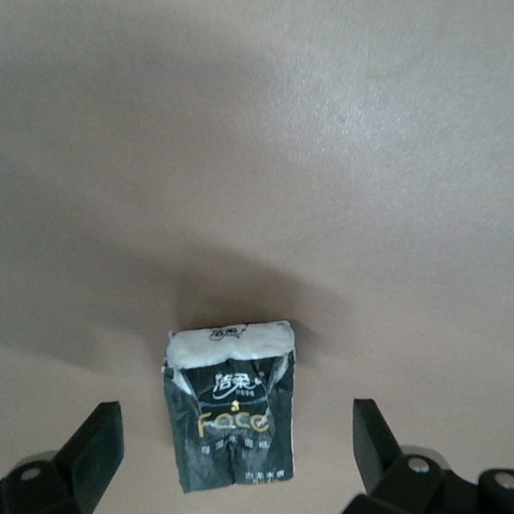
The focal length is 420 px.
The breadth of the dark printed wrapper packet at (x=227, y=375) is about 5 cm.
